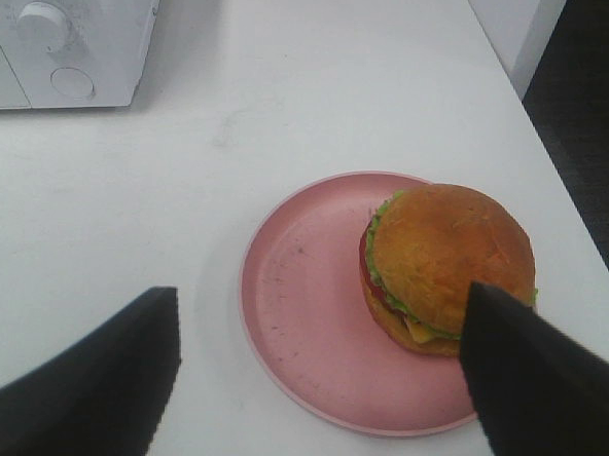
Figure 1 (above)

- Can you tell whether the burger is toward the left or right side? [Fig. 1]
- Right.
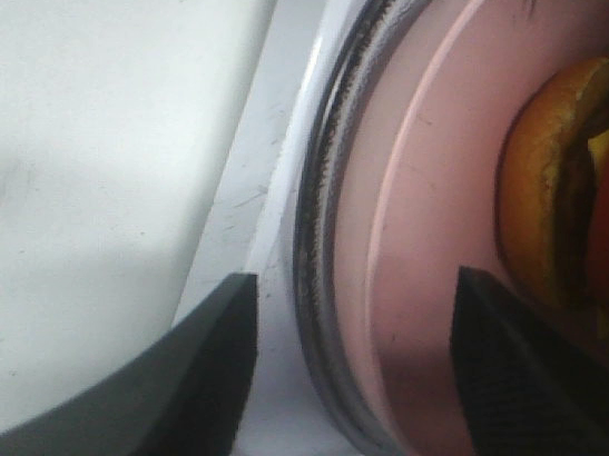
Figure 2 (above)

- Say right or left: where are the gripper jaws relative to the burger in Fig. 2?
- Left.
